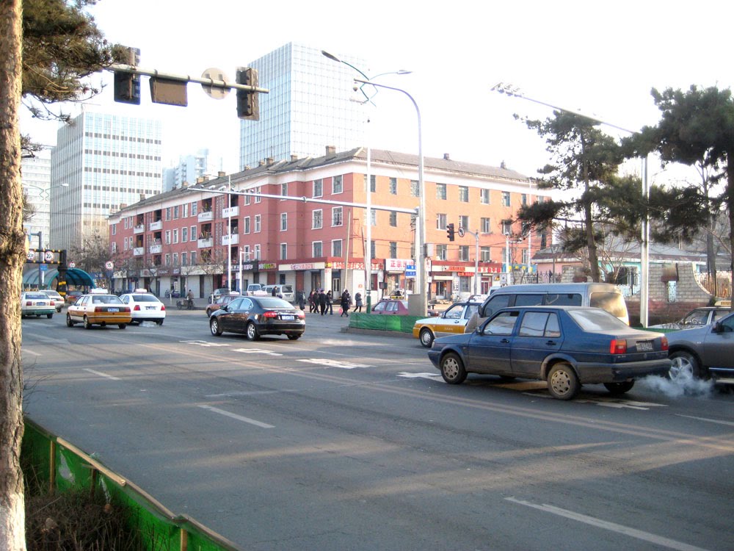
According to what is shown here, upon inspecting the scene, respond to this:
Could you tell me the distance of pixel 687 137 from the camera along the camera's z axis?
16.3 m

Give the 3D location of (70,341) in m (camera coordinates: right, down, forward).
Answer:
(-9.85, 2.18, 22.62)

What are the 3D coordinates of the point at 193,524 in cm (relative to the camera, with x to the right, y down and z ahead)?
(-86, 123, 337)

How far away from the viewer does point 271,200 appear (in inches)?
2940

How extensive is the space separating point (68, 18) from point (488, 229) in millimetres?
68688

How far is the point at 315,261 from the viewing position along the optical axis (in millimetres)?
67188

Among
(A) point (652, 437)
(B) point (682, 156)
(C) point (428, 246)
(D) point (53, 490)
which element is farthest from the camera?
(C) point (428, 246)

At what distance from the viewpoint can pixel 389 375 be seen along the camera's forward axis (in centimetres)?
1448

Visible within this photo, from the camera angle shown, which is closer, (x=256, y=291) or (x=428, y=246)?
(x=428, y=246)

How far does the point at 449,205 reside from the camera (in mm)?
71500

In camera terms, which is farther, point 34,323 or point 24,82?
point 34,323

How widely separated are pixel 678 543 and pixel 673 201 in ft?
46.9

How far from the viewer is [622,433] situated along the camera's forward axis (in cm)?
861

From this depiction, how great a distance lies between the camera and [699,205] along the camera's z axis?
17.3 m

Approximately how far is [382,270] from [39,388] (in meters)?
56.2

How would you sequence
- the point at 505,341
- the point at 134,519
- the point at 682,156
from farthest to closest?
the point at 682,156 > the point at 505,341 > the point at 134,519

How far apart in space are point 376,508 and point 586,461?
8.91 feet

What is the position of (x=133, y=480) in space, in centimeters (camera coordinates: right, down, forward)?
(-219, 193, 642)

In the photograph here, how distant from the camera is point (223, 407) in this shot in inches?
410

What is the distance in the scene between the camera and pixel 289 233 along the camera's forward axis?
235ft

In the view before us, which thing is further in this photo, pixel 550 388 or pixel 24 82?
pixel 550 388

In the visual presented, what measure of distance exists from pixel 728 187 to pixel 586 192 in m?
10.9

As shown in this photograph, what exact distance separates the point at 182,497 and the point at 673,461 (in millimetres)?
5032
